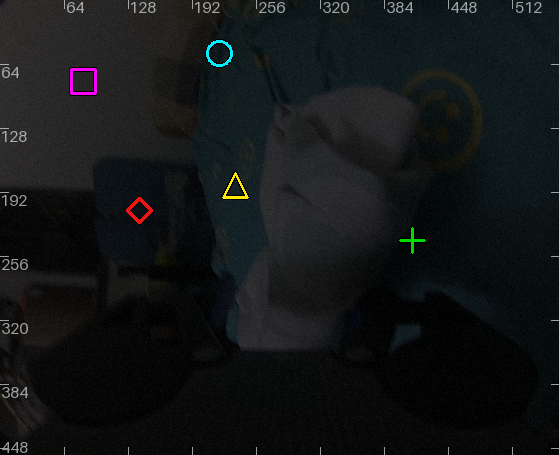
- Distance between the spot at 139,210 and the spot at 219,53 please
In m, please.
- Roughly 1.04 m.
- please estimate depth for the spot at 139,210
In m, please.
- Roughly 1.36 m.
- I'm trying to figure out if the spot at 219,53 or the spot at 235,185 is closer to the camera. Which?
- The spot at 235,185.
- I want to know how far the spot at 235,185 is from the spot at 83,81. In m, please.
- Roughly 1.13 m.
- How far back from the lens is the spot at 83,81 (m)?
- Roughly 0.85 m.
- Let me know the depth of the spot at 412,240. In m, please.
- Roughly 0.16 m.
